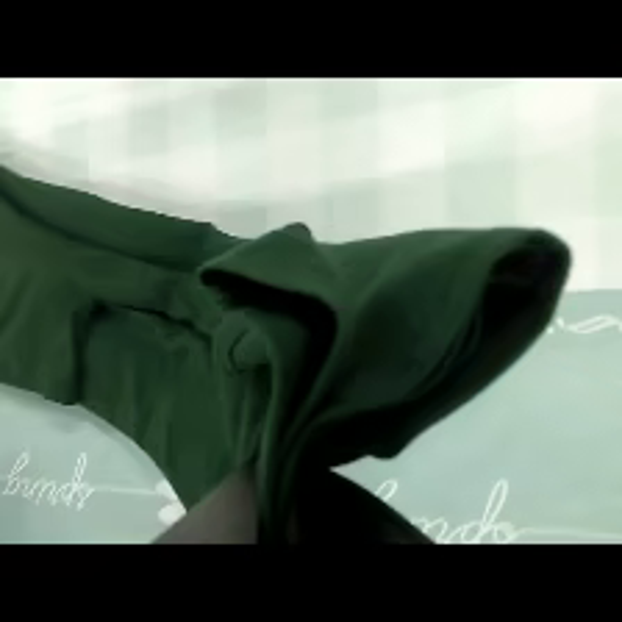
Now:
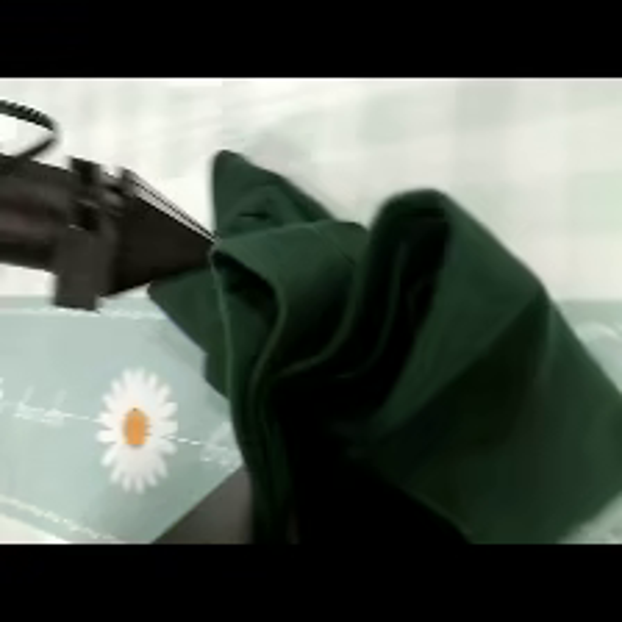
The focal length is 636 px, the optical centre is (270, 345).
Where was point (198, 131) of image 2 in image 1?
out of view
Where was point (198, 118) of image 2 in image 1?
out of view
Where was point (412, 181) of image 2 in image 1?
[184, 199]
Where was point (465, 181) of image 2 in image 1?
[232, 197]
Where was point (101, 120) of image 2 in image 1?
out of view
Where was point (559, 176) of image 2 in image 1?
[313, 189]
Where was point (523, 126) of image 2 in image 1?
[276, 141]
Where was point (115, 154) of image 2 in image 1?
out of view
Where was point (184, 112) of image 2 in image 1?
out of view
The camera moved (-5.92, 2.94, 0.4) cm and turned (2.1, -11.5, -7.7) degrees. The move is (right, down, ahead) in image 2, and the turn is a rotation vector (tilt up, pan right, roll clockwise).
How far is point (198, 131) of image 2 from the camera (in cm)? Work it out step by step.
Same point in image 1: out of view, so can't triangulate
Estimated depth ≈ 61.8 cm
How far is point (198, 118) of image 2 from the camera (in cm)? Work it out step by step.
Same point in image 1: out of view, so can't triangulate
Estimated depth ≈ 62.1 cm
